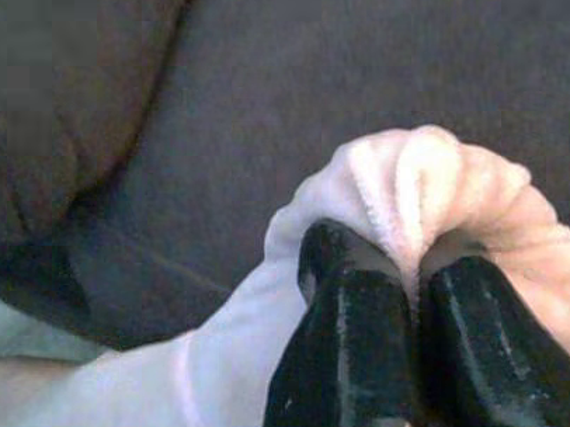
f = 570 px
**Question:** What is the distance between the camera and pixel 138,65?
**Answer:** 9.9 inches

**Question:** what's the gap in depth from pixel 412,145 to pixel 562,86
**Answer:** 4.6 inches

**Question:** Can you tell me which is farther away, pixel 134,173 or pixel 212,422?
**Answer:** Pixel 134,173

